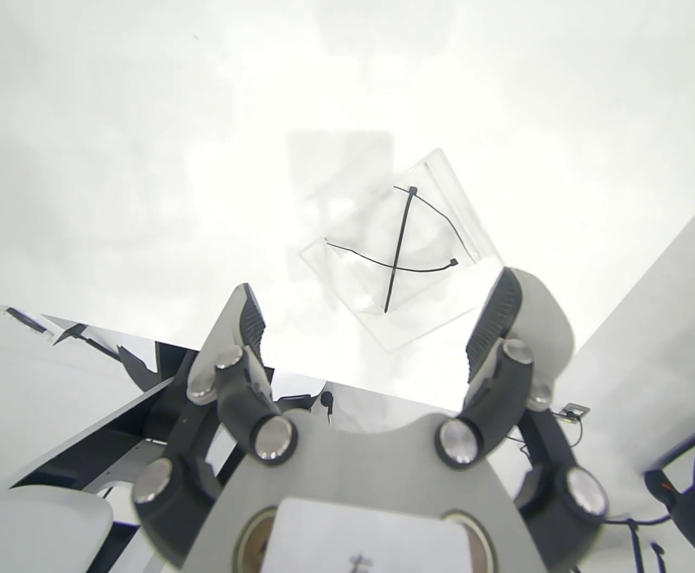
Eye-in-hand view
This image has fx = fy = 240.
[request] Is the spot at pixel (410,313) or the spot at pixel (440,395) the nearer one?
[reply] The spot at pixel (410,313)
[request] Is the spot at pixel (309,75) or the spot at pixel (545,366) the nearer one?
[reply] The spot at pixel (545,366)
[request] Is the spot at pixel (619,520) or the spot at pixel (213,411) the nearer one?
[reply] The spot at pixel (213,411)
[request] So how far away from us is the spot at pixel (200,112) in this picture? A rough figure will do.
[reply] Roughly 15 centimeters
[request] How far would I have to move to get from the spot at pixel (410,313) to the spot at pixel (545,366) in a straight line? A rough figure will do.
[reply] Roughly 13 centimeters
